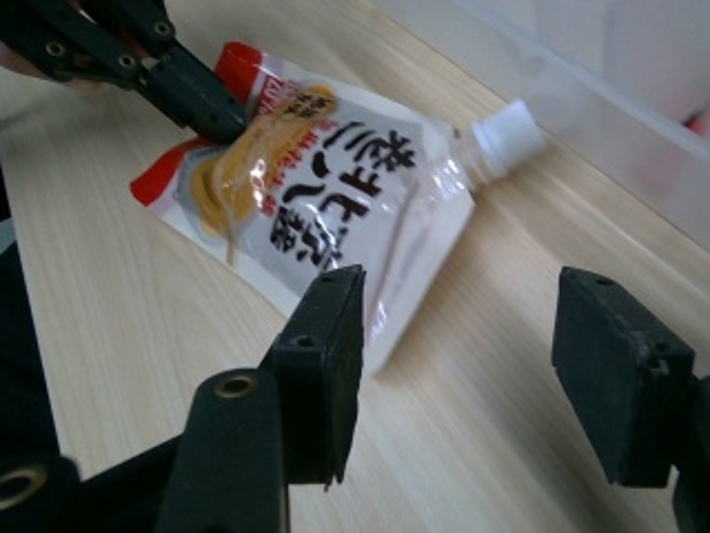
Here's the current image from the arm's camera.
What depth would a depth sensor at the camera report for the white cap? Roughly is fine. Use a full sentence.
Relative to the camera, the white cap sits at a depth of 6 inches.
